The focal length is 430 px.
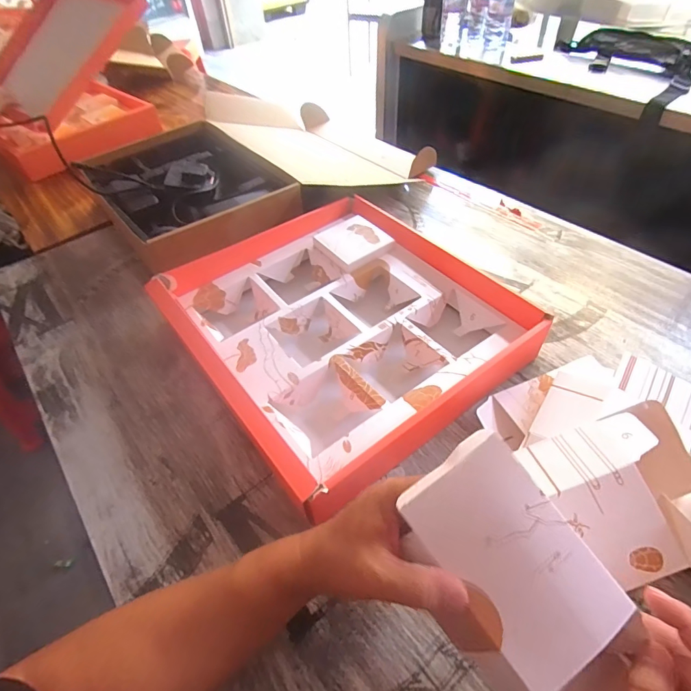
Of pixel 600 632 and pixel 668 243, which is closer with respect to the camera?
pixel 600 632

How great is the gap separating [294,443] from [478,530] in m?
0.198

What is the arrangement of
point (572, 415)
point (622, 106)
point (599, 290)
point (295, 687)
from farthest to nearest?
point (622, 106), point (599, 290), point (572, 415), point (295, 687)

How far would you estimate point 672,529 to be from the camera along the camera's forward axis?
1.139 feet

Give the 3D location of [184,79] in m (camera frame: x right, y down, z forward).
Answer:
(-0.522, -0.861, 1.391)

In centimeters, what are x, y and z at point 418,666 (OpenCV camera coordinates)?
(5.6, 24.8, 33.2)

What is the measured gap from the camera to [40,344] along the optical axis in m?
0.602

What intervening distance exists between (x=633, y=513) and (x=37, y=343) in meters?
0.725

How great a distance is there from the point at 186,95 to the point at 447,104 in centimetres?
135.9

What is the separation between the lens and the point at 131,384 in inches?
20.85

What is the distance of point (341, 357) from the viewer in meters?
0.489

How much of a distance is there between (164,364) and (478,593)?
1.458 ft

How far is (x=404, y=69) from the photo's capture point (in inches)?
82.96

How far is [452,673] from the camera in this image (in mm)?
328

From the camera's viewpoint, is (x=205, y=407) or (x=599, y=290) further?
(x=599, y=290)

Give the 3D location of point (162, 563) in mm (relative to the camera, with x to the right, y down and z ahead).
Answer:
(-167, 200, 394)

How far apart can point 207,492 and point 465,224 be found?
0.591 meters

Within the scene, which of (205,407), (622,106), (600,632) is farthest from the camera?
(622,106)

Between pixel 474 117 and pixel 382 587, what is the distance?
238.9 centimetres

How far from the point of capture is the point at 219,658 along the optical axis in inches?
11.38

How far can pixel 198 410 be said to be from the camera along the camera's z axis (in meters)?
0.502

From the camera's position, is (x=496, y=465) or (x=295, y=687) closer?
(x=496, y=465)

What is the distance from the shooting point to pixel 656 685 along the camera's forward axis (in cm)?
24.7
